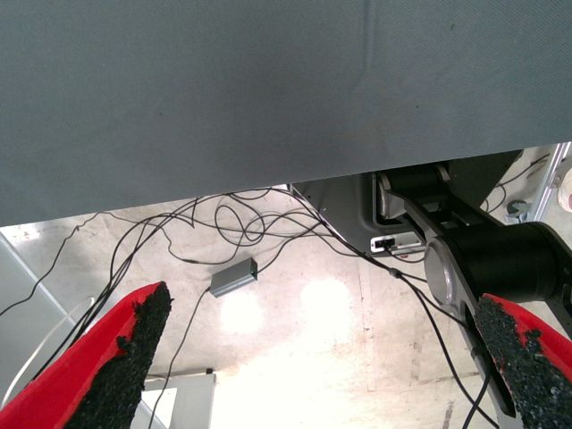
the small grey box estimated length - 0.21 m
the small grey box z distance from camera - 1.39 m
